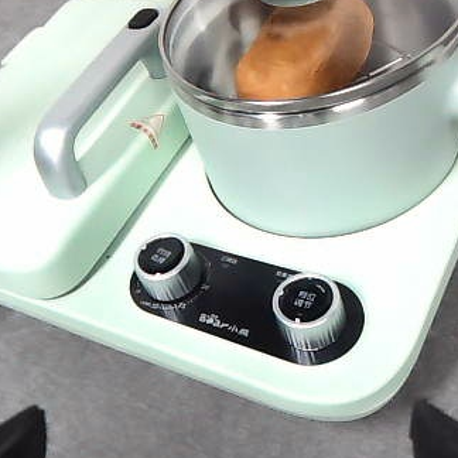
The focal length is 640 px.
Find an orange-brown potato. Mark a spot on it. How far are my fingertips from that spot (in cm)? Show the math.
Where the fingertips would meet: pixel (232, 425), depth ≈ 12.3 cm
Orange-brown potato: pixel (308, 51), depth ≈ 31.6 cm
Forward = object depth − fingertip depth = 31.6 − 12.3 = 19.3 cm
Right of the fingertips ≈ 3.9 cm
Down from the fingertips ≈ -13.9 cm
Distance = √(forward² + right² + down²) = √(19.3² + 3.9² + (-13.9)²) = 24.1 cm
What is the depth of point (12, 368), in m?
0.420
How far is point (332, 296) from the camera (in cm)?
30.3
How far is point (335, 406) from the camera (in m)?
0.293
